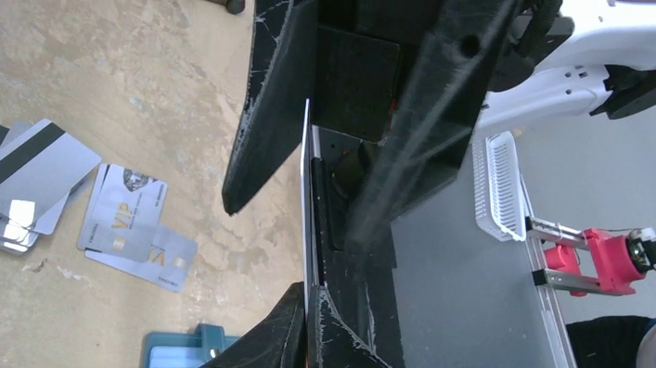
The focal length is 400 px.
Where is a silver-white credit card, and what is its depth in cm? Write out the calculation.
Location: (24, 178)
Endpoints: (6, 145), (55, 204)
Span in the image = √((55 - 6)² + (204 - 145)²) = 77 px
Real span ≈ 5.8 cm
Distance from the camera = focal length · real span / span in the image = 400 · 5.8 / 77 = 30.1 cm
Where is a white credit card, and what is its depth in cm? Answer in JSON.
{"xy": [120, 226], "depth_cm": 35.7}
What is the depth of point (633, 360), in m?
0.999
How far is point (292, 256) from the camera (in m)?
0.466
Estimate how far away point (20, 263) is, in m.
0.305
